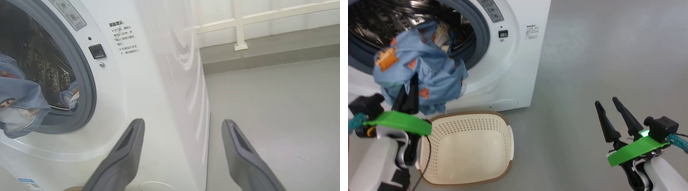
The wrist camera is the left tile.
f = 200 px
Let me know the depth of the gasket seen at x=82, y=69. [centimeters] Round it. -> ~33 centimeters
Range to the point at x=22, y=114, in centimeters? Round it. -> ~29 centimeters
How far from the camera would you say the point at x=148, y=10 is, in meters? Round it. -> ~0.26 meters
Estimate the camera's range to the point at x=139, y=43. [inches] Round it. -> ~10 inches
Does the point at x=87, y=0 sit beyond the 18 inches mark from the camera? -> nope
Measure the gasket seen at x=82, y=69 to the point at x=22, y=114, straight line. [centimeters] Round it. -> ~11 centimeters
